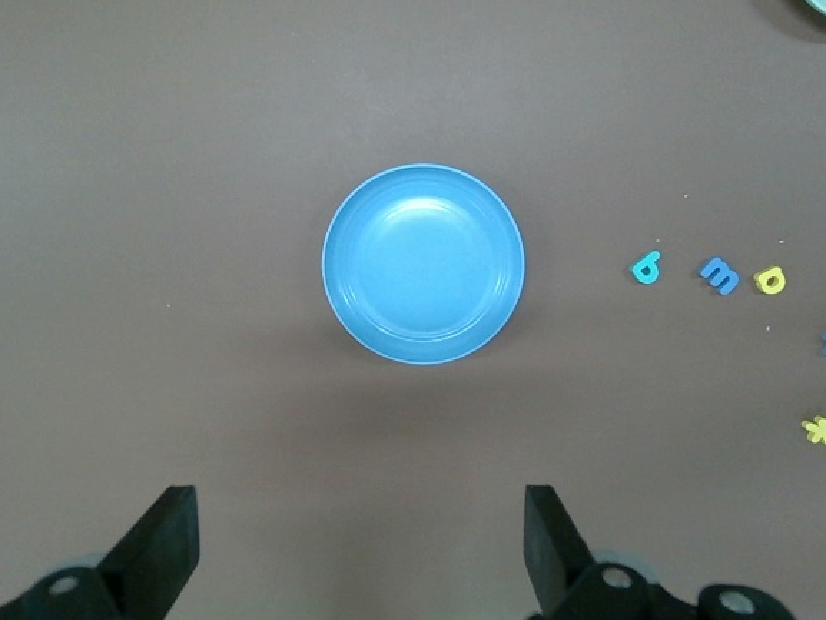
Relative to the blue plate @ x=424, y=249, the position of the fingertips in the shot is lower.
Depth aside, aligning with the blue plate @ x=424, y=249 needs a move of 3.6 cm to the right and 6.6 cm up.
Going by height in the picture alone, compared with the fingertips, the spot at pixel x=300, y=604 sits lower.
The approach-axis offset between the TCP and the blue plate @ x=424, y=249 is 40.0 cm.
